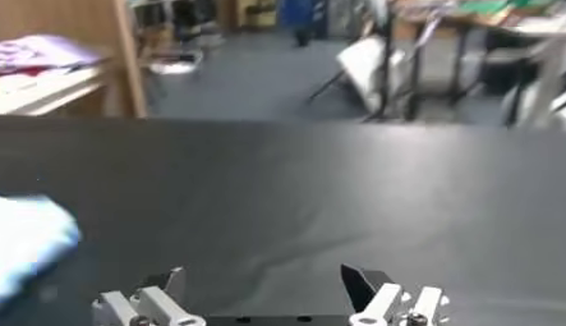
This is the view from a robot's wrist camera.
1. What's the z-distance of pixel (300, 287) from the camera, in metres?
Approximately 0.332 metres.
2. Estimate depth: pixel (262, 312). In metres, please.
Approximately 0.304 metres.
3. Looking at this photo, what's the depth of pixel (59, 322), in metres?
Approximately 0.281 metres.
4. Would you say pixel (286, 182) is behind pixel (9, 31), depth-wise, from the camera's view?
No.
5. Which is further off, pixel (463, 308) or pixel (155, 221)?
Pixel (155, 221).
